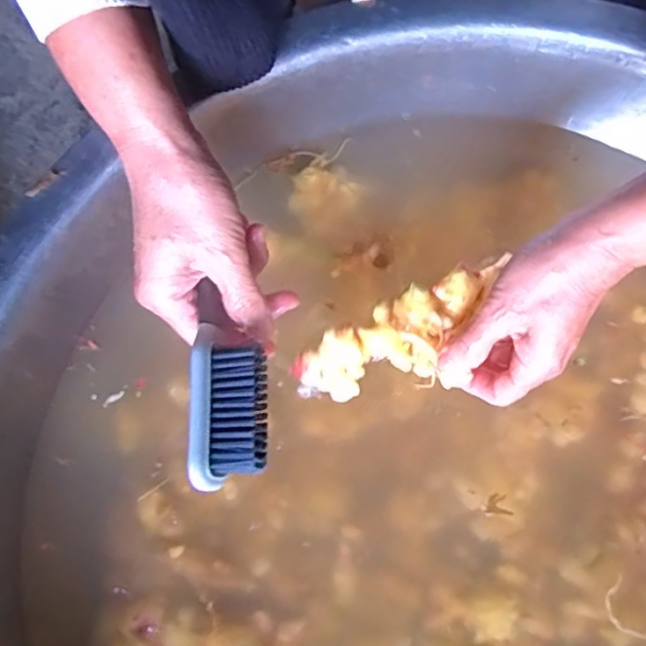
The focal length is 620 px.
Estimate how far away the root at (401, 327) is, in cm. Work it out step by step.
Endpoints: (295, 378), (511, 255)
Actual size ≈ 15.4 cm
Size in the image = √((511 - 295)² + (378 - 255)²) = 249 px
Depth = focal length × actual size / size in the image = 620 × 15.4 / 249 = 38.3 cm
